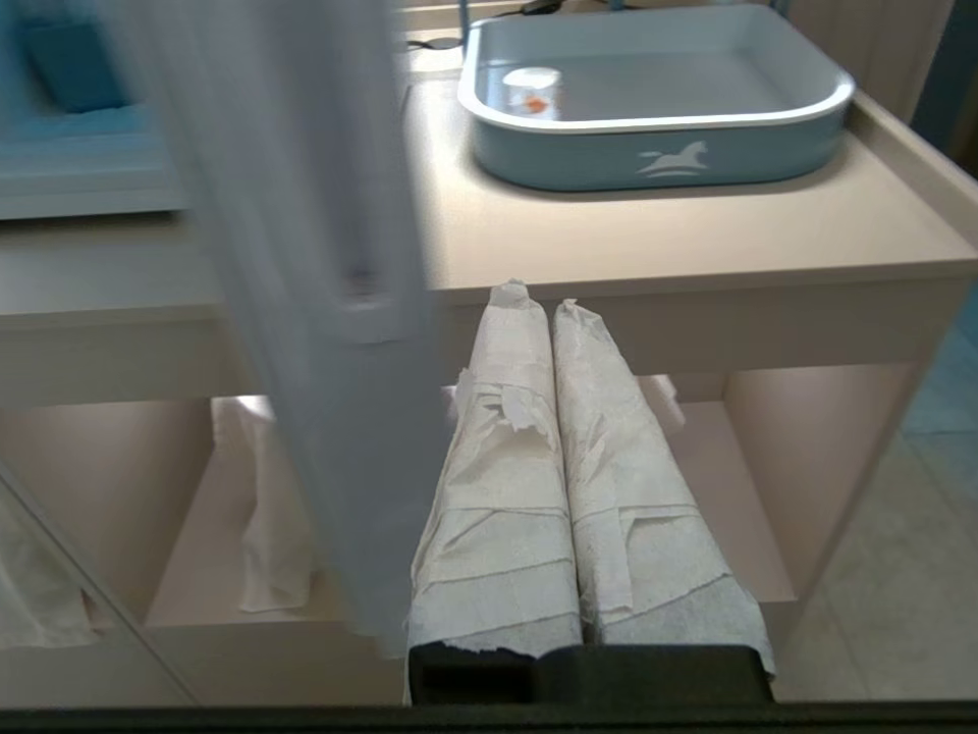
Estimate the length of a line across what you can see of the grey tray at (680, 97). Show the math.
Real size ≈ 33.5 cm
Edge pixels: (463, 107), (856, 89)
Size in the image = √((856 - 463)² + (107 - 89)²) = 393 px
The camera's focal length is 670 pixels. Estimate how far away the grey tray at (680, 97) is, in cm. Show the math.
Distance = focal length × real size / size in the image = 670 × 33.5 / 393 = 57.1 cm
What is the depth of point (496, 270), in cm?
48.9
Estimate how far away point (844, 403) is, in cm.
66.5
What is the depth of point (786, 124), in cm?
53.3
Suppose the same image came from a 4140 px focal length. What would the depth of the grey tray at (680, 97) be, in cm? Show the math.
Distance = focal length × real size / size in the image = 4140 × 33.5 / 393 = 352.9 cm
